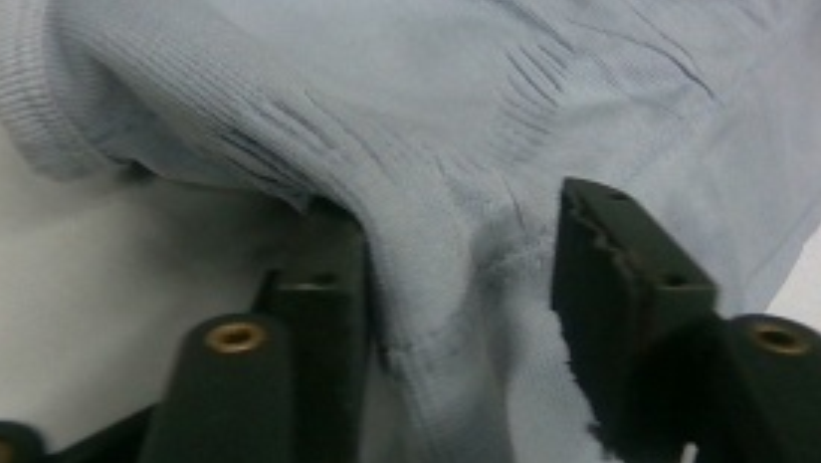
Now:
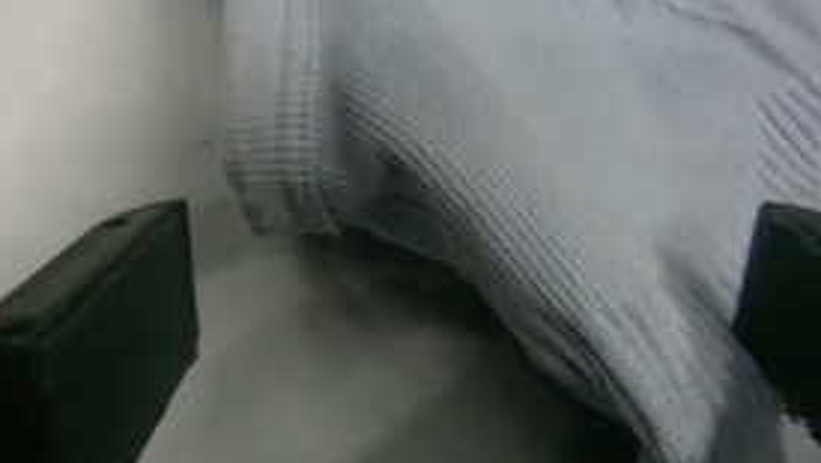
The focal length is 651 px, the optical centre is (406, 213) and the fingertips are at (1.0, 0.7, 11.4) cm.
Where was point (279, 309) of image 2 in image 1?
[103, 256]
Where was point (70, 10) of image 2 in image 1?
out of view
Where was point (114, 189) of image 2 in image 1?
out of view
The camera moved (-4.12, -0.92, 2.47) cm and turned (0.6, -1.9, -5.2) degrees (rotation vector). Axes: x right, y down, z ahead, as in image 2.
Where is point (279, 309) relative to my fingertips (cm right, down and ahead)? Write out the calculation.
Match in image 1: (103, 256)
Lens distortion: small
With the camera's turn undone = (103, 256) rotated by (-0.6, 1.9, 5.2) degrees = (126, 236)
Disparity in x = 126 - 279 = -153 px
Pixels from centre = 126 - 406 = -280 px
Depth = (focal length × move right - pixels from centre × move ahead) / disparity = (651 × (-4.12) - (-280) × 2.47) / (-153) = (-2682.12 - (-691.6)) / (-153) = -1990.52 / (-153) = 13.0 cm
Right of the camera = (x - centre x) × depth / focal length = (279 - 406) × 13.0 / 651 = -2.5 cm
Down from the camera = (y - centre y) × depth / focal length = (309 - 213) × 13.0 / 651 = 1.9 cm
Offset = (right, down, depth) - fingertips = (-2.5, 1.9, 13.0) - (1.0, 0.7, 11.4) = (-3.5, 1.2, 1.6) cm
Is that point where the fingertips would close? maybe
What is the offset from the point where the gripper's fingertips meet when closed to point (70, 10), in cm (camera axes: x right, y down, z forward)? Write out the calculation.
Match in image 1: out of view, so can't triangulate
Depth ≈ 13.9 cm
Right of the camera = (x - centre x) × depth / focal length = (70 - 406) × 13.9 / 651 = -7.2 cm
Down from the camera = (y - centre y) × depth / focal length = (10 - 213) × 13.9 / 651 = -4.3 cm
Offset = (right, down, depth) - fingertips = (-7.2, -4.3, 13.9) - (1.0, 0.7, 11.4) = (-8.2, -5.0, 2.5) cm
Is that point where the fingertips would close? no
